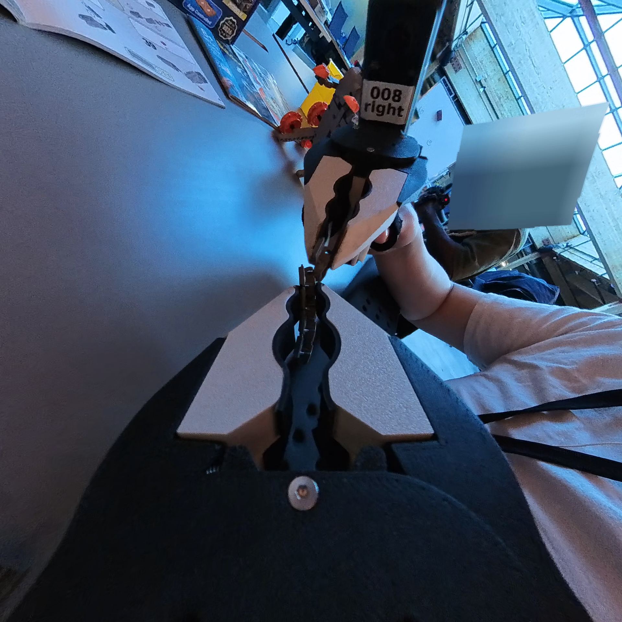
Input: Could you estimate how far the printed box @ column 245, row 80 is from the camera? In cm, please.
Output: Close to 39.8 cm.
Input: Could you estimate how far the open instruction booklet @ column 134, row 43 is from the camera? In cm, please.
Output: Close to 22.9 cm.
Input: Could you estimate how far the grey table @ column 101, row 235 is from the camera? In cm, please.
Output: Close to 14.1 cm.
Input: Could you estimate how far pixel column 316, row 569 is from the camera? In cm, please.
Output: Close to 4.1 cm.
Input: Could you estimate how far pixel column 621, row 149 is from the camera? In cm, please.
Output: Close to 467.7 cm.
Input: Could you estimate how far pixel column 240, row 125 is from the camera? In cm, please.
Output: Close to 32.5 cm.
